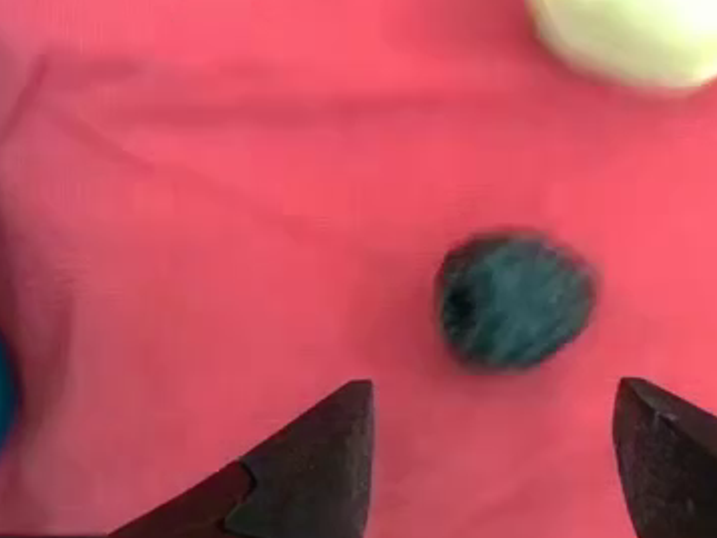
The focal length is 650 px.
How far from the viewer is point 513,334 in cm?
10.6

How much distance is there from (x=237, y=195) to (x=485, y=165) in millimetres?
46

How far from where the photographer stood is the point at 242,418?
11.9 centimetres

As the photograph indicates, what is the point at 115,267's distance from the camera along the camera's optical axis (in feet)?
0.398

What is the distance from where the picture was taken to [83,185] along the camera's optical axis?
12.2cm

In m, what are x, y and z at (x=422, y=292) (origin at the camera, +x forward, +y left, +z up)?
(0.120, -0.012, -0.004)

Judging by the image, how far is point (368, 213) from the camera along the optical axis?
121 millimetres

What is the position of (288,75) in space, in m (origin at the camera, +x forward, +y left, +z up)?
(0.122, 0.013, 0.035)

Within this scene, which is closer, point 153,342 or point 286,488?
point 286,488

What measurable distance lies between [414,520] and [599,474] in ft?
0.117

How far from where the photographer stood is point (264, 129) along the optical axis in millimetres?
122

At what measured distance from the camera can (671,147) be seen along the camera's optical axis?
0.392ft

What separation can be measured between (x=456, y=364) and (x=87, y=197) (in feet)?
0.241

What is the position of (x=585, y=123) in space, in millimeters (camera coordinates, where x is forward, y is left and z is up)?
(120, -43, 27)

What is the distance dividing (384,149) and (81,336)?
64 mm

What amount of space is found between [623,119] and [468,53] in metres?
0.032

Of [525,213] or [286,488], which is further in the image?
[525,213]

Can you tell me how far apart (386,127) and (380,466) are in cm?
6.2

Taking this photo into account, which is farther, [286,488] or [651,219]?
[651,219]

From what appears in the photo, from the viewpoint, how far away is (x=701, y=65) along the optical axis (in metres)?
0.101

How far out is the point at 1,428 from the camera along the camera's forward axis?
0.117 m
